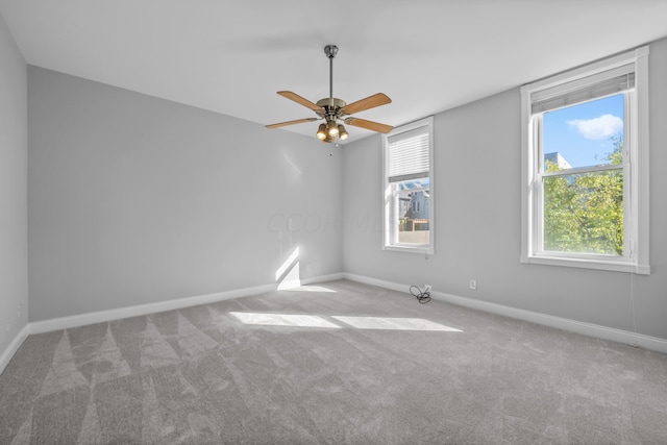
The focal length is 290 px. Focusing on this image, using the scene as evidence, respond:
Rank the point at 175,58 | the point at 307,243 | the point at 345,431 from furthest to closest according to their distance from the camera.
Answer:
the point at 307,243 > the point at 175,58 > the point at 345,431

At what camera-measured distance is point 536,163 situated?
10.9 ft

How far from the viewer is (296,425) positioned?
5.35ft

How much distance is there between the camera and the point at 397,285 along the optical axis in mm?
4785

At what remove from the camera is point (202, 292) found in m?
4.04

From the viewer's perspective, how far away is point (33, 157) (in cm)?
295

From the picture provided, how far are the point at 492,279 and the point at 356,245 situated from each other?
247 cm

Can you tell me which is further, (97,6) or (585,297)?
(585,297)

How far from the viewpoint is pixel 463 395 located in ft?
6.26

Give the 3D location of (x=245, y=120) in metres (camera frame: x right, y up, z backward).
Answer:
(-1.36, 1.58, -4.46)

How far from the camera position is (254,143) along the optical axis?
180 inches

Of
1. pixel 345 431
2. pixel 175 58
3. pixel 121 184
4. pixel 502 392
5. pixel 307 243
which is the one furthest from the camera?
pixel 307 243

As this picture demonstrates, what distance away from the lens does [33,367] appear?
226cm

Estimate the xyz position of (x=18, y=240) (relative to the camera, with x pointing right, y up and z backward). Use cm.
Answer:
(-292, -16, -267)

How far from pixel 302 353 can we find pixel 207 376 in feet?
2.50

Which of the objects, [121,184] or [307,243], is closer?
[121,184]

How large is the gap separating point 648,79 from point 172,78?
4.65 m

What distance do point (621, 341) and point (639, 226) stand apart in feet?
3.55

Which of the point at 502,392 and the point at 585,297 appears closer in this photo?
the point at 502,392

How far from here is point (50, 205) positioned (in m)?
3.03

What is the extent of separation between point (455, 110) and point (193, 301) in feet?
14.6

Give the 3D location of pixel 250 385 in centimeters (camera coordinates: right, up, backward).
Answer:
(-58, -115, -203)

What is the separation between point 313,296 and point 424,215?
217cm
